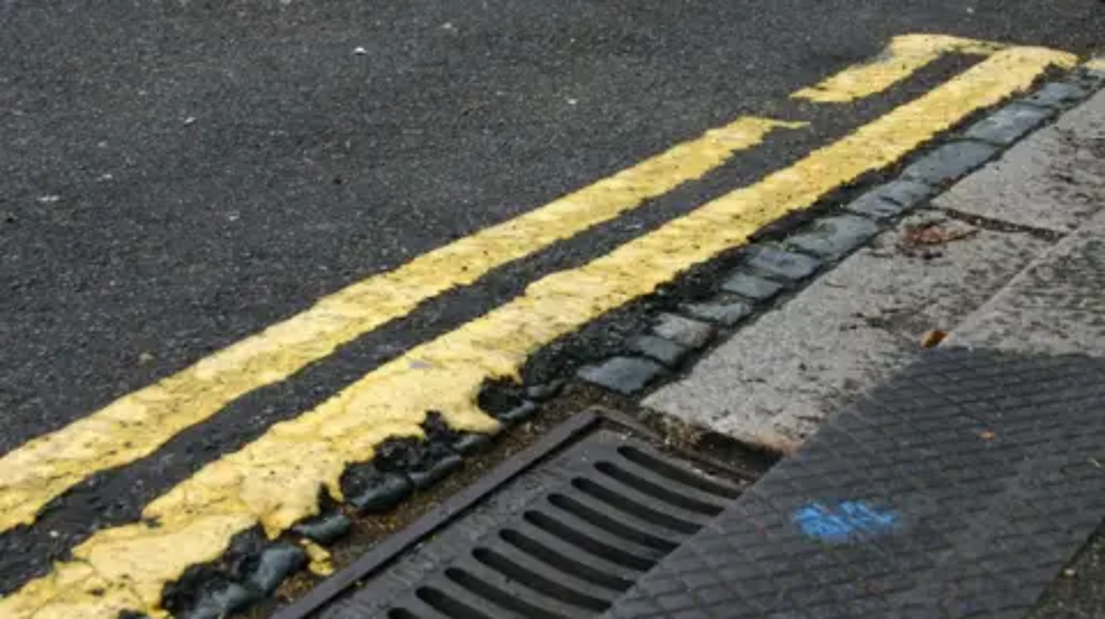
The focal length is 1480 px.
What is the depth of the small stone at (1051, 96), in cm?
428.1
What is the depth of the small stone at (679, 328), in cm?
287.9
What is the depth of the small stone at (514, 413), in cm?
257.6
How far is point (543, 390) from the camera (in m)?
2.648
